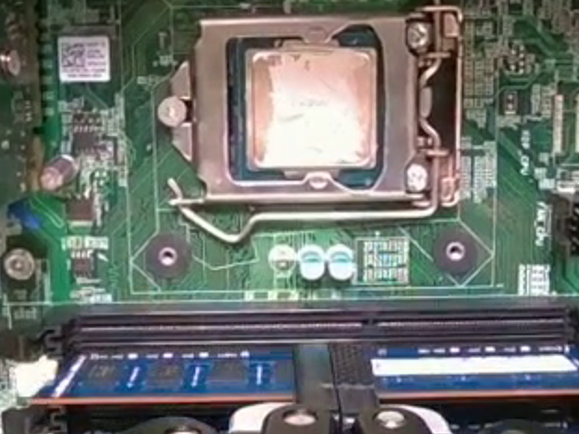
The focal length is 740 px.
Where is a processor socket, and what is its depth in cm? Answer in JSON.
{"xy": [304, 118], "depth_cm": 18.3}
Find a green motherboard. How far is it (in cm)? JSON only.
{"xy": [164, 30], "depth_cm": 18.5}
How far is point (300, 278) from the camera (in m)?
0.193
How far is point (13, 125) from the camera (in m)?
0.166
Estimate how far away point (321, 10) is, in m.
0.183
